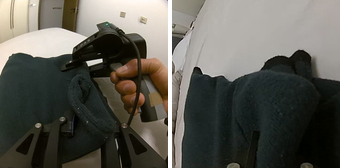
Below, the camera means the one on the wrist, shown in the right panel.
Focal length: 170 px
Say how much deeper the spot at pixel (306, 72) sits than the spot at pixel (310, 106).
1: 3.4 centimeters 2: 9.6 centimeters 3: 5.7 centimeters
1
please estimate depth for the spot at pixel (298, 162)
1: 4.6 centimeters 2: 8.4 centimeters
2
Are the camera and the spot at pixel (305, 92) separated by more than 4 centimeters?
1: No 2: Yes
2
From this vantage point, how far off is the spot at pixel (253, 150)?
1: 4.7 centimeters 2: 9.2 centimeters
2
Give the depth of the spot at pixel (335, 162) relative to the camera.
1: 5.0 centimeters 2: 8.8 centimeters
2
